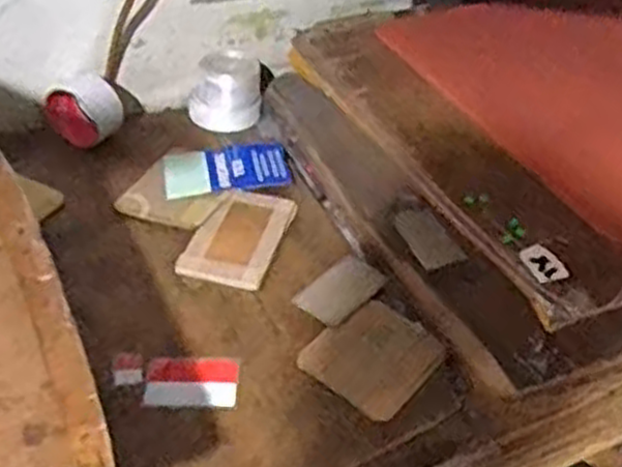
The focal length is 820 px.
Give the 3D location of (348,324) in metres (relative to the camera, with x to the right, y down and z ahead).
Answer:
(0.038, 0.092, 0.832)

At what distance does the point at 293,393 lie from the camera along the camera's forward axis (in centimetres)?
76.8

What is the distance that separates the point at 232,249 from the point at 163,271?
0.08 m

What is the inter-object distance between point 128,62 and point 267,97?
0.19m

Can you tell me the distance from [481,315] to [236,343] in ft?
0.81

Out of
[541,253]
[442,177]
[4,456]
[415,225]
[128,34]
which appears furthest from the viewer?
[128,34]

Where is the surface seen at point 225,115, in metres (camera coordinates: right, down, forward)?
(-0.111, -0.153, 1.070)

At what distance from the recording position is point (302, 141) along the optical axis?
1.05m

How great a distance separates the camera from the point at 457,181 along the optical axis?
2.321 feet

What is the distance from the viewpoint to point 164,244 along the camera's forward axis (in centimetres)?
89.2

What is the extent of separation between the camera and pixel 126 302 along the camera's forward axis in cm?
83.5

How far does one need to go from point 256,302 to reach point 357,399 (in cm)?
15.4

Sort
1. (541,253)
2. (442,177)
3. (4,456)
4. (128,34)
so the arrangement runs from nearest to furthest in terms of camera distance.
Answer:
(4,456) < (541,253) < (442,177) < (128,34)

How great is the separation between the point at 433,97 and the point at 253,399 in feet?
1.07

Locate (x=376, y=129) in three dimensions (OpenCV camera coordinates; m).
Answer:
(0.061, -0.096, 0.760)

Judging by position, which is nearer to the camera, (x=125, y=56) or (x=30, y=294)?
(x=30, y=294)

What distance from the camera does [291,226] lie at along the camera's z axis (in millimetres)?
938

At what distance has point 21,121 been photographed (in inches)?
41.66

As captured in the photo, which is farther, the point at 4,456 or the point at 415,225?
the point at 415,225

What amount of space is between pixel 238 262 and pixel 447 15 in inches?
15.17

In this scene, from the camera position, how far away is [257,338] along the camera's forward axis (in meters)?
0.82

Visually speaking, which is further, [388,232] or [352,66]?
[388,232]

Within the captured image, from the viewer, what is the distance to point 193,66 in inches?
42.48
